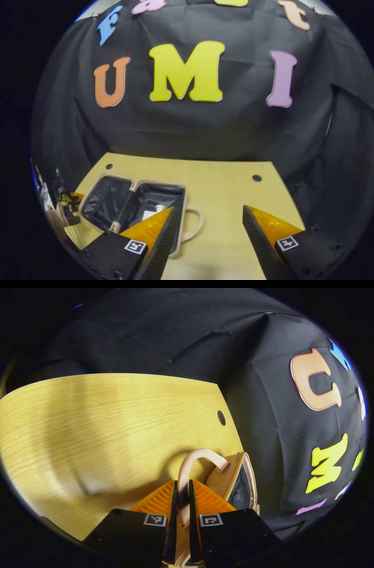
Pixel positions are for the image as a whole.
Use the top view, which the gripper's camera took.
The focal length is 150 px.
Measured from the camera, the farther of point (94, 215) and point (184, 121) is point (184, 121).
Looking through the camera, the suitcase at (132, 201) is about 50.2 centimetres away.
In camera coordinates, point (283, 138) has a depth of 69.9 centimetres.
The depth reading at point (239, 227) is 43.3 centimetres.
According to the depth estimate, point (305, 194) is 80.2 centimetres from the camera.
